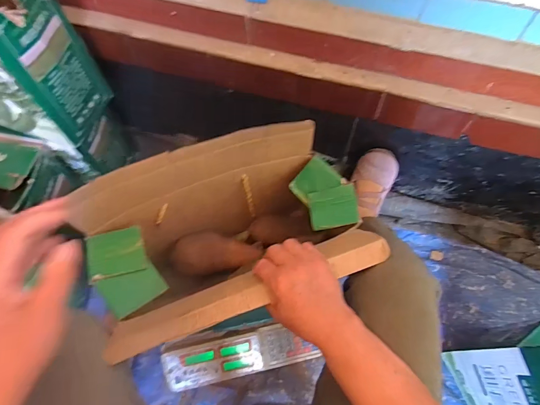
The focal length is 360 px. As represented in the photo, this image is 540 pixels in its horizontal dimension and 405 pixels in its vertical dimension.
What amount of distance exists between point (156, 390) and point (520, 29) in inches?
35.84

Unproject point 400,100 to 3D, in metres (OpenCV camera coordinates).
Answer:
(0.273, -0.213, 0.729)

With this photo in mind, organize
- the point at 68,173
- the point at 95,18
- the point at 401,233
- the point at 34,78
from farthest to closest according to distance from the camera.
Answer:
the point at 401,233 > the point at 68,173 > the point at 95,18 > the point at 34,78

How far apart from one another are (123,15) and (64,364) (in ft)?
1.70

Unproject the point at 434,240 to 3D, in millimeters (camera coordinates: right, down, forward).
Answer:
(403, 94, 848)

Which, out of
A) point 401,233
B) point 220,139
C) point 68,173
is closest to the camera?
point 220,139

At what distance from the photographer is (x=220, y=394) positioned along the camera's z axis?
0.74 metres

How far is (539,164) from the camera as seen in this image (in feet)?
2.11

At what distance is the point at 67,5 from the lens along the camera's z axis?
59.3cm

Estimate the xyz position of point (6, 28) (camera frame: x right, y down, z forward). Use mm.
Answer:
(-324, -216, 469)

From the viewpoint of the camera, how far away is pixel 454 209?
2.795ft

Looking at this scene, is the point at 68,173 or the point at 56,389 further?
the point at 68,173

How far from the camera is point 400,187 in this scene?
0.89 meters

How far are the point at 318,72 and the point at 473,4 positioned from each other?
23.4 centimetres

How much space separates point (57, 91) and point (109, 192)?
22.2cm

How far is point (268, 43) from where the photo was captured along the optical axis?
22.12 inches

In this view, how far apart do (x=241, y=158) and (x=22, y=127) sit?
0.39 meters

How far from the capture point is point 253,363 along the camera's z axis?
2.379ft

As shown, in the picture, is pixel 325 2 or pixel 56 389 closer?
pixel 56 389

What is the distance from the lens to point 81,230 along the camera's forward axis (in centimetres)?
50.6

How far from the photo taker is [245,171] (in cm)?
56.2

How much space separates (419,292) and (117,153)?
0.73 metres

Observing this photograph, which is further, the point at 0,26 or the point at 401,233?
the point at 401,233
